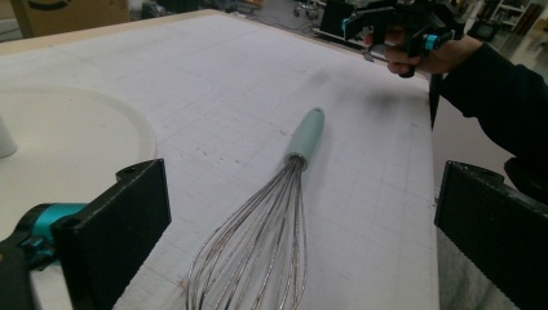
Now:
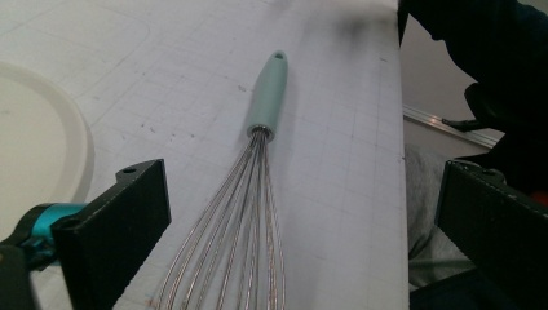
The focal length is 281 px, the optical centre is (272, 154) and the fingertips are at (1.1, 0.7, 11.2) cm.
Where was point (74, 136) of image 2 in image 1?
[145, 147]
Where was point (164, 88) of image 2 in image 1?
[219, 125]
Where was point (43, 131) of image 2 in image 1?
[124, 141]
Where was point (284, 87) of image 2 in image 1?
[321, 132]
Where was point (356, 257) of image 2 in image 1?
[381, 283]
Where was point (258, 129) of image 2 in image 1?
[294, 157]
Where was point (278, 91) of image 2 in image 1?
[314, 133]
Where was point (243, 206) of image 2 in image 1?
[274, 218]
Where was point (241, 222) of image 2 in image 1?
[269, 231]
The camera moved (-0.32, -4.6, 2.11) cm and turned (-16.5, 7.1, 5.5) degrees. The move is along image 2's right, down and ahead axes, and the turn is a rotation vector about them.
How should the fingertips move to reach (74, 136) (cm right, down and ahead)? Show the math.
Same point in image 1: (145, 147)
Lens distortion: small
Without the rotation = (145, 147) rotated by (16.5, -7.1, -5.5) degrees = (89, 75)
Parallax in y = 75 − 136 = -61 px
Pixels from centre = 75 − 154 = -79 px
Depth = (focal length × move down − pixels from centre × move ahead) ÷ parallax = (281 × (-4.6) − (-79) × 2.11) ÷ (-61) = (-1292.6 − (-166.69)) ÷ (-61) = -1125.91 ÷ (-61) = 18.5 cm
Right of the camera ≈ -13.3 cm
Down from the camera ≈ -1.2 cm
From the fingertips = (right, down, depth) − fingertips = (-13.3, -1.2, 18.5) − (1.1, 0.7, 11.2) = (-14.4, -1.9, 7.3) cm
Between the fingers? no
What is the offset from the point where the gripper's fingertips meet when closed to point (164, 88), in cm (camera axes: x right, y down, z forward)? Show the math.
Same point in image 1: (219, 125)
Lens distortion: small
Without the rotation = (219, 125) rotated by (16.5, -7.1, -5.5) degrees = (169, 44)
Parallax in y = 44 − 88 = -44 px
Pixels from centre = 44 − 154 = -110 px
Depth = (focal length × move down − pixels from centre × move ahead) ÷ parallax = (281 × (-4.6) − (-110) × 2.11) ÷ (-44) = (-1292.6 − (-232.1)) ÷ (-44) = -1060.5 ÷ (-44) = 24.1 cm
Right of the camera = (x − centre x) × depth ÷ focal length = (164 − 272) × 24.1 ÷ 281 = -9.3 cm
Down from the camera = (y − centre y) × depth ÷ focal length = (88 − 154) × 24.1 ÷ 281 = -5.7 cm
From the fingertips = (right, down, depth) − fingertips = (-9.3, -5.7, 24.1) − (1.1, 0.7, 11.2) = (-10.4, -6.4, 12.9) cm
Between the fingers? no
